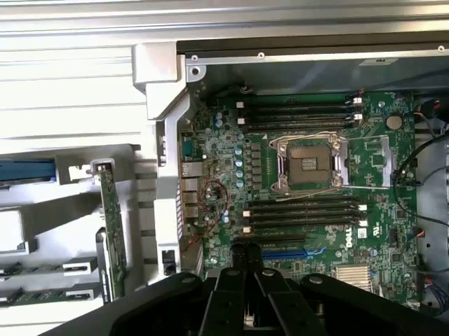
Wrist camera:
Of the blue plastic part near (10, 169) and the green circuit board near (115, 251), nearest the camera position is the blue plastic part.
